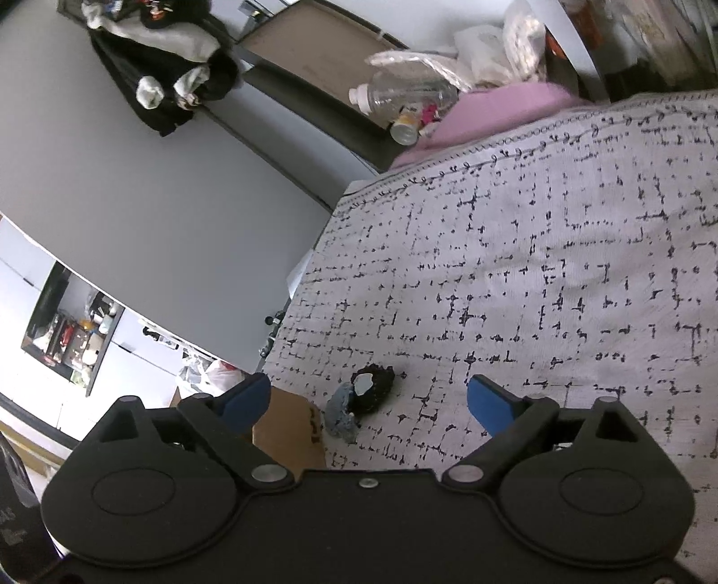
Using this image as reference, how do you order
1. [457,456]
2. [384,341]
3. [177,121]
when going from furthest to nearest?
[177,121] > [384,341] > [457,456]

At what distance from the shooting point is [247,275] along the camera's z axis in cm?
145.4

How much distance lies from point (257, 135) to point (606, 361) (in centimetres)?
156.0

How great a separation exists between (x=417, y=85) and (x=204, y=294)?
3.836ft

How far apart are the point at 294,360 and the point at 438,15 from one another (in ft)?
2.896

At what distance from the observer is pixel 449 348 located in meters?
0.313

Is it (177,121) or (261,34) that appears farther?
(177,121)

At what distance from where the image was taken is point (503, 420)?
0.098 meters

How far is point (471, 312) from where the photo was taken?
1.026ft

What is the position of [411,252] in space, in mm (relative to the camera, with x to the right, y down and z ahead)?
(54, -55, 420)

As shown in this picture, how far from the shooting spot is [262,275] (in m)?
1.503

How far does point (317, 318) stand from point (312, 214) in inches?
50.01

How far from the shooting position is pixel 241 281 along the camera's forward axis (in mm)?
1434

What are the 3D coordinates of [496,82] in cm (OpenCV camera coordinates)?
(22.6, -37.5, 47.3)

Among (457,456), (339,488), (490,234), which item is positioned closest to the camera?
(339,488)

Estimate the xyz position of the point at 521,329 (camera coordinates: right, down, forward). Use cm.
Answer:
(13.0, 2.9, 26.3)

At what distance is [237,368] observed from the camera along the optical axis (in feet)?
4.655

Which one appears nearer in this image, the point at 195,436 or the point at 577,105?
the point at 195,436

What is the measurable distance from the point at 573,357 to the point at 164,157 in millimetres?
1542

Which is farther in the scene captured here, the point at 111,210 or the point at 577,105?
the point at 111,210

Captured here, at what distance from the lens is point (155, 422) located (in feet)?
0.235

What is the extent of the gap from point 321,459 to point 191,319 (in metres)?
1.168

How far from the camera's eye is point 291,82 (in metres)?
0.605
